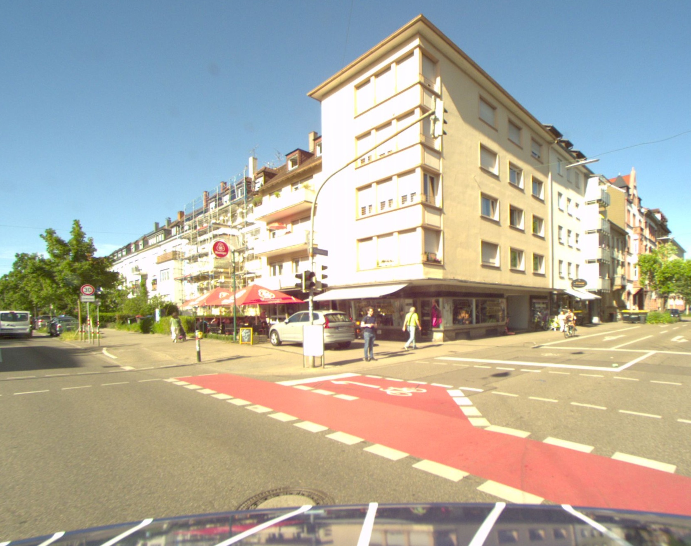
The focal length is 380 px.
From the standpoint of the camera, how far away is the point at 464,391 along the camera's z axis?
24.8 feet

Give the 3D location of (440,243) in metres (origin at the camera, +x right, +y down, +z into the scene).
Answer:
(4.75, -1.43, 18.42)

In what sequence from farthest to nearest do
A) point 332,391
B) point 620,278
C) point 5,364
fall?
1. point 620,278
2. point 5,364
3. point 332,391

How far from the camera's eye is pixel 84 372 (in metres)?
12.2

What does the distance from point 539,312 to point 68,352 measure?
2910cm

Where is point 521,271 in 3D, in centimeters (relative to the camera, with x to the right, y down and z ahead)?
(1184, -8, 2430)

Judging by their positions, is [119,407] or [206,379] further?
[206,379]

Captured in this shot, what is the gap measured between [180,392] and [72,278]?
2144cm

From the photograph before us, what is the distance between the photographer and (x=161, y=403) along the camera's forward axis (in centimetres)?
720

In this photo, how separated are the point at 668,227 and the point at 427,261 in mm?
76287

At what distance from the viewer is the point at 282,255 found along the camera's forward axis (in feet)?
96.4

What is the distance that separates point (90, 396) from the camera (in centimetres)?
803

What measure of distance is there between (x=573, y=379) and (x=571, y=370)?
49.1 inches

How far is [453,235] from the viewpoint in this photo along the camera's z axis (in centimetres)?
1905

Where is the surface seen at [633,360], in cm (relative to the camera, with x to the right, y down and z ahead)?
(908, 274, 1090)

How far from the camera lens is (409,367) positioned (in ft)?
36.9

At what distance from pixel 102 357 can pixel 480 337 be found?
18.1 metres

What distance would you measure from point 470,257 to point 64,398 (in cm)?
1781

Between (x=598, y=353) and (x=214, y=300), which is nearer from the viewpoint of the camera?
(x=598, y=353)

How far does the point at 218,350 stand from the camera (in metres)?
16.8

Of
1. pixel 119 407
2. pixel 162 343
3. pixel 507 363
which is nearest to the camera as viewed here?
pixel 119 407

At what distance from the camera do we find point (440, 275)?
18.1 meters

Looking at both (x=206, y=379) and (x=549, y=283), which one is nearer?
(x=206, y=379)
